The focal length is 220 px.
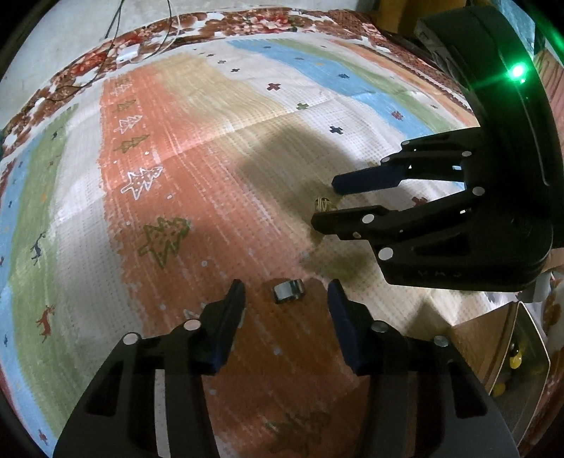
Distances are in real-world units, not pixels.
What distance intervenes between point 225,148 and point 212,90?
0.140m

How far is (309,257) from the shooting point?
137 mm

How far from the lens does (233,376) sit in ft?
0.315

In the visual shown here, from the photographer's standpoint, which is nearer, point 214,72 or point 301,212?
point 301,212

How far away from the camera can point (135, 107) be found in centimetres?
21.0

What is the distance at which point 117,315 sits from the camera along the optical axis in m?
0.100

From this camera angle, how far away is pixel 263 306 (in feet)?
0.389

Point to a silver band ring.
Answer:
[289,290]

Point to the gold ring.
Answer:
(324, 205)

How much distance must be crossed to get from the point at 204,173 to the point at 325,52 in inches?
19.25

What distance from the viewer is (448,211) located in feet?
0.252

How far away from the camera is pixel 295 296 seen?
118 millimetres

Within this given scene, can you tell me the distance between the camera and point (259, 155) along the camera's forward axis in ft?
0.580

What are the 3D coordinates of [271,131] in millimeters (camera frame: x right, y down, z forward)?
(-14, -99, 195)

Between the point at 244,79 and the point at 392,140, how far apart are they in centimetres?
22.4

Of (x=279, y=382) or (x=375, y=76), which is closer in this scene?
(x=279, y=382)

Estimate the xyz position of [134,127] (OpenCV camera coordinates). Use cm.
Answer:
(-18.0, -12.6, 18.8)

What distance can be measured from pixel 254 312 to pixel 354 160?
6.19 inches

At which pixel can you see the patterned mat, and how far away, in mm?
[176,197], 148 mm

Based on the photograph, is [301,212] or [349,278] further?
[301,212]
